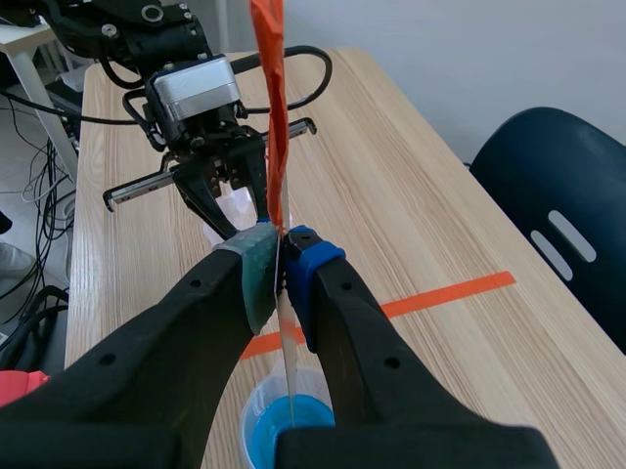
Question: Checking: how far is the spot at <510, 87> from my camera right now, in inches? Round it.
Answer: 37 inches.

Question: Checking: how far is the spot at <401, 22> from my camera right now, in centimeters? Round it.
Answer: The depth is 99 centimeters.

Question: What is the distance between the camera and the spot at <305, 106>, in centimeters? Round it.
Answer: About 72 centimeters.

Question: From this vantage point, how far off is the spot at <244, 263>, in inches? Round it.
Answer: Around 4 inches.

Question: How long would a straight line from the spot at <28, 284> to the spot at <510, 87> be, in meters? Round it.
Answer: Approximately 1.51 meters.

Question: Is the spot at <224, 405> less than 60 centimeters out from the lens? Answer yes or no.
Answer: yes

